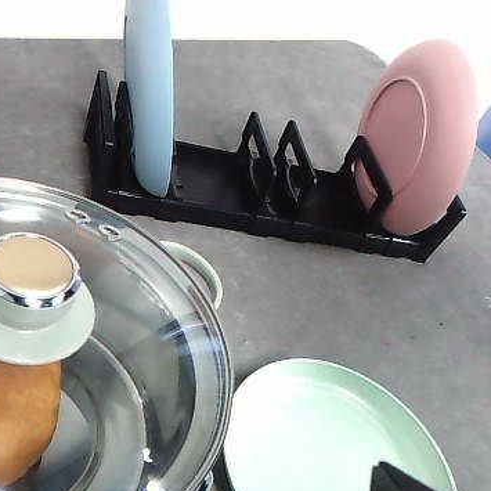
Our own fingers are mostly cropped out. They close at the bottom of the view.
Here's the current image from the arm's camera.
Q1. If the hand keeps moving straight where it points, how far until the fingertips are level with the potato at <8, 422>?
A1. 7.8 inches

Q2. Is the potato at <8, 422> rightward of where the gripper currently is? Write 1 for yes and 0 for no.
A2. 0

